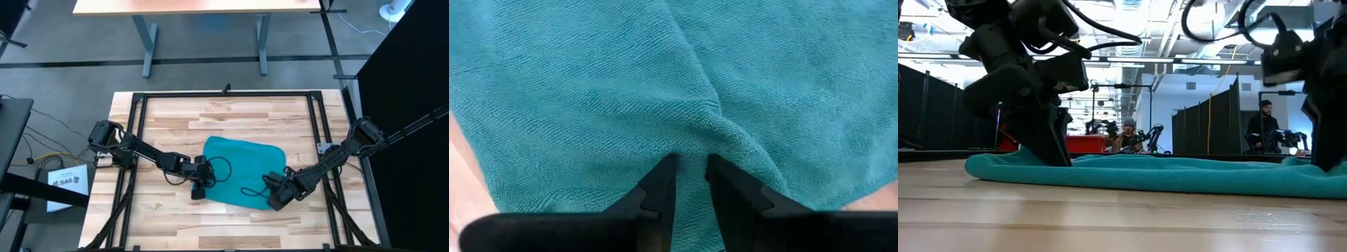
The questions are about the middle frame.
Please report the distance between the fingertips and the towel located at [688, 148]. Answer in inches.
0.3 in.
